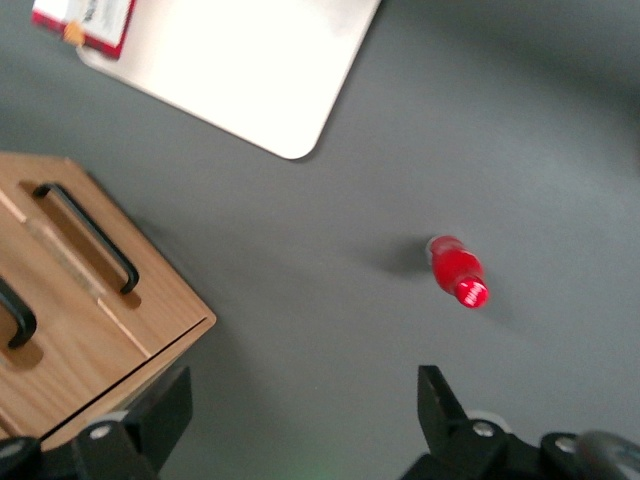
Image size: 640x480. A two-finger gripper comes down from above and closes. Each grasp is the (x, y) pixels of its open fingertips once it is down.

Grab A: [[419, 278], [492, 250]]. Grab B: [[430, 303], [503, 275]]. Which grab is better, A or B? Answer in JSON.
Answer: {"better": "B", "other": "slips"}

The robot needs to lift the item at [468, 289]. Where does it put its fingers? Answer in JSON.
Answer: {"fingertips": [[453, 316], [468, 249]]}

